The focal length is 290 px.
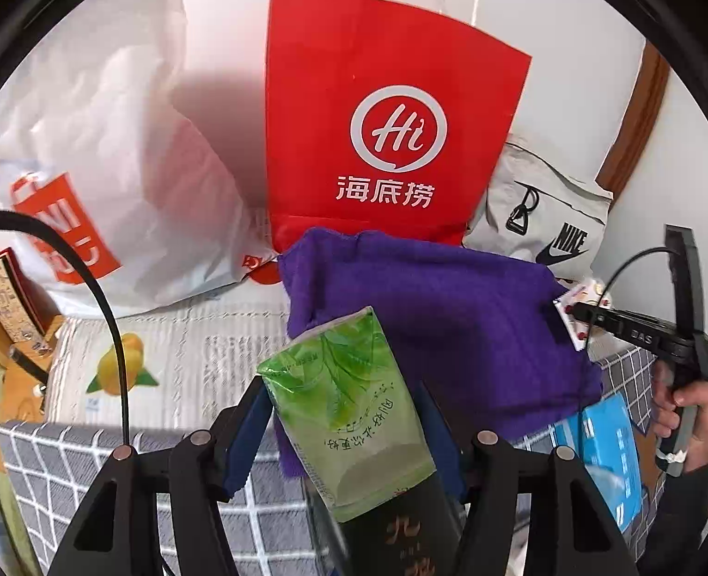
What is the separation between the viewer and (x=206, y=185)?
197 millimetres

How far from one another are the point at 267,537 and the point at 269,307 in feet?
0.668

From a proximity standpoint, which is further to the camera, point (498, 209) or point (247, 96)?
point (498, 209)

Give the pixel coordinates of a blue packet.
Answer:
(612, 455)

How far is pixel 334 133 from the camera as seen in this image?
215mm

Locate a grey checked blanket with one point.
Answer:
(61,469)

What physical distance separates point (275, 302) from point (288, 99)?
0.188m

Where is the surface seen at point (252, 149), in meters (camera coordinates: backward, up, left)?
(-0.312, 0.177, 0.125)

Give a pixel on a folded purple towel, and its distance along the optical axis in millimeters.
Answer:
(440, 321), 283 millimeters

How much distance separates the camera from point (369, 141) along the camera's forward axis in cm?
22.4

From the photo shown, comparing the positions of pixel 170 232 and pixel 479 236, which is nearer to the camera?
pixel 170 232

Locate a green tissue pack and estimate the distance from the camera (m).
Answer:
[343, 404], 0.096 m

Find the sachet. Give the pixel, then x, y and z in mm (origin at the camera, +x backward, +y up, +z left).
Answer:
(574, 324), at (-236, -34, -237)

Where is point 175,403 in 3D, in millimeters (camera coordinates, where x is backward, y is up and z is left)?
(-186, -93, 147)

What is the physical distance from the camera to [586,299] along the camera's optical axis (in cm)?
23.5

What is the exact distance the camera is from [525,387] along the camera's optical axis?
24.6cm

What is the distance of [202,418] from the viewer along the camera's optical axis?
0.185m

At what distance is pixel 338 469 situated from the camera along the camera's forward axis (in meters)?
0.086

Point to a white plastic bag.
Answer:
[107, 164]

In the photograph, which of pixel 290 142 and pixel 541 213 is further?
pixel 541 213

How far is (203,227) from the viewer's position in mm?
204

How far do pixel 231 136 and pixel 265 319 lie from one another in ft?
0.755

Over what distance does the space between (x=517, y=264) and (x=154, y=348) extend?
0.433m
